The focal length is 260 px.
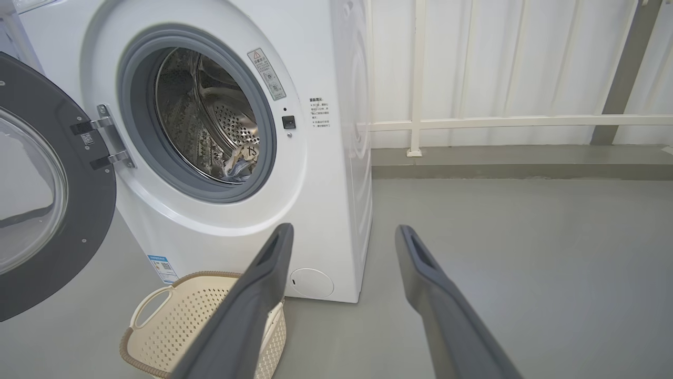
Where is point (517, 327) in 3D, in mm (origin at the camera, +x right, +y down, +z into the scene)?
(382, 287, 532)

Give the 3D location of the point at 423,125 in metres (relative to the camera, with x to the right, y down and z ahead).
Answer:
(0.389, -0.301, 1.154)

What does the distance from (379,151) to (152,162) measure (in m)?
1.008

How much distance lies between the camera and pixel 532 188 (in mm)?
1021

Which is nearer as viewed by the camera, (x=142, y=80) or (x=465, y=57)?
(x=142, y=80)

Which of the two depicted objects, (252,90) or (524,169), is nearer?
(252,90)

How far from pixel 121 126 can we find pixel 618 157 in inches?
67.75

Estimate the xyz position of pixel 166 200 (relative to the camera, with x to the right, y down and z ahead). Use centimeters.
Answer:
(-39.3, 2.1, 57.9)

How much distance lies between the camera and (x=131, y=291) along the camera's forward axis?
0.738 metres

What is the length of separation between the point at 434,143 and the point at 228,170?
3.423 feet

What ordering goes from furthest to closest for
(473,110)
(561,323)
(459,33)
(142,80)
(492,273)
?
(473,110)
(459,33)
(492,273)
(561,323)
(142,80)

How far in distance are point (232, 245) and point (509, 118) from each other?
119.3 cm

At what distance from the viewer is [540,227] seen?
2.664 feet

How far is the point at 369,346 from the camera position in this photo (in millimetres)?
532

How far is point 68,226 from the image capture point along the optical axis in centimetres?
44.5

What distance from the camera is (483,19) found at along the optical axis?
980mm

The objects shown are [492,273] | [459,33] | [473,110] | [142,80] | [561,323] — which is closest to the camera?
[142,80]

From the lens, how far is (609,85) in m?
0.994

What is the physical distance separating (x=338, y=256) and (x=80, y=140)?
542 mm

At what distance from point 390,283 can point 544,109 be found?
106.5 centimetres

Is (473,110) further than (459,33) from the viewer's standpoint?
Yes

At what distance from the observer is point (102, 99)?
0.474m

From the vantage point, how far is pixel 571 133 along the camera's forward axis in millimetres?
1162
